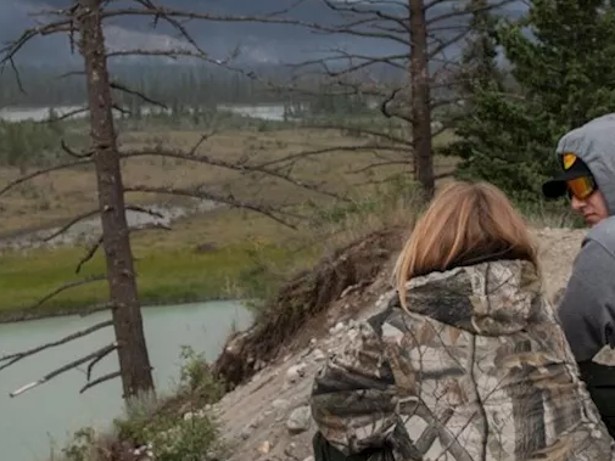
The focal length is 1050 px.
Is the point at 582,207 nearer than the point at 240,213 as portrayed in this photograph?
Yes

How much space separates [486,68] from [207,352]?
29.7 feet

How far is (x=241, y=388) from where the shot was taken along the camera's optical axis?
10.1m

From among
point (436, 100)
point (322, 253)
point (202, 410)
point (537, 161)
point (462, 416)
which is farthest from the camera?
point (537, 161)

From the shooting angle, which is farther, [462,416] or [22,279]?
[22,279]

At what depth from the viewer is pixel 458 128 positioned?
2454 cm

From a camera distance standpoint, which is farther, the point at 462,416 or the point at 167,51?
the point at 167,51

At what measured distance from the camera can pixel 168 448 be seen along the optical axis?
25.6 ft

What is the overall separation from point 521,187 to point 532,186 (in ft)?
3.54

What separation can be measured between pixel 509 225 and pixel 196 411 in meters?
6.28

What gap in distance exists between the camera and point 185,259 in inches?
2074

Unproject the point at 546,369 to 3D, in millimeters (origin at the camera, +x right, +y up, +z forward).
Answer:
(818, -473, 3624)

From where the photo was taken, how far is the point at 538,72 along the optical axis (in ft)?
71.8

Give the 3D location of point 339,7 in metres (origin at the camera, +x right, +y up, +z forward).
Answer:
(0.45, 3.17, 14.74)

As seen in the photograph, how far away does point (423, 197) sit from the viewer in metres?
13.6

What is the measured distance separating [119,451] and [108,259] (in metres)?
3.53

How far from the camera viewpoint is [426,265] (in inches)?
146

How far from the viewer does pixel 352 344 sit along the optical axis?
12.3 ft

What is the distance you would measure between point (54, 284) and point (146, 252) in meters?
7.56

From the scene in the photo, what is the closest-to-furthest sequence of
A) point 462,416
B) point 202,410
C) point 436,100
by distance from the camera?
point 462,416, point 202,410, point 436,100

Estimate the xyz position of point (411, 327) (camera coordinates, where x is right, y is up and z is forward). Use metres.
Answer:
(0.35, -0.33, 3.61)

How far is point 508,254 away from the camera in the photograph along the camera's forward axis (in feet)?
12.3

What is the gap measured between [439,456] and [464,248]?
2.34 feet
